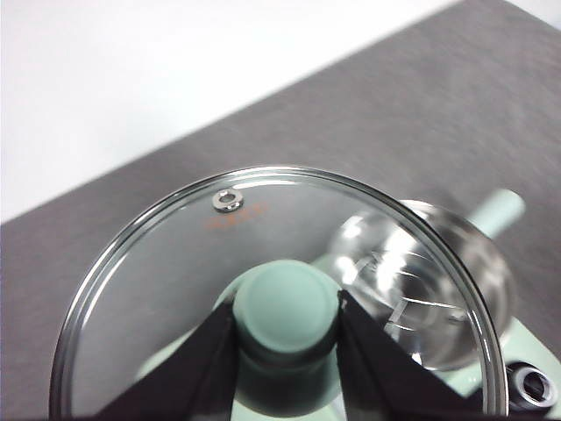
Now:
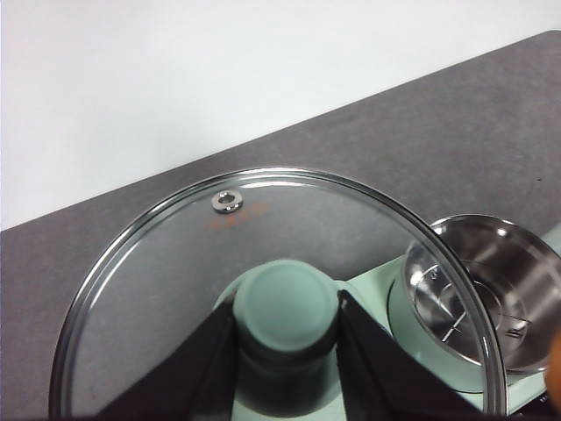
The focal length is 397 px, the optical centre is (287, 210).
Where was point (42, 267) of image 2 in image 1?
out of view
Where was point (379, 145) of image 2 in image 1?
[308, 132]
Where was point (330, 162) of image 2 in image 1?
[259, 156]
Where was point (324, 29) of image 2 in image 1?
[231, 13]
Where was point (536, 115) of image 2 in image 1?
[465, 84]
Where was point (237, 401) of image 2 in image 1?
moved
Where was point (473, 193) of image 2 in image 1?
[407, 173]
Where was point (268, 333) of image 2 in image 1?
moved
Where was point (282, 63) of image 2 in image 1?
[190, 54]
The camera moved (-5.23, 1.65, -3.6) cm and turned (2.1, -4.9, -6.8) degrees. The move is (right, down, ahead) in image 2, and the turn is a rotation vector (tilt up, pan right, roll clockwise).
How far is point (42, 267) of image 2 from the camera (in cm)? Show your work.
Same point in image 1: out of view, so can't triangulate
Depth by eye ≈ 54.5 cm
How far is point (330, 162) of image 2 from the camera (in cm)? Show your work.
Same point in image 1: (259, 156)
Lens distortion: small
Without the rotation = (259, 156) rotated by (-2.1, 4.9, 6.8) degrees = (299, 170)
Shift in x = 299 - 330 = -31 px
Pixels from centre = 299 - 287 = 12 px
Depth = (focal length × move right - pixels from centre × move ahead) / shift = (397 × (-5.23) - 12 × (-3.6)) / (-31) = (-2076.31 - (-43.2)) / (-31) = -2033.11 / (-31) = 65.6 cm
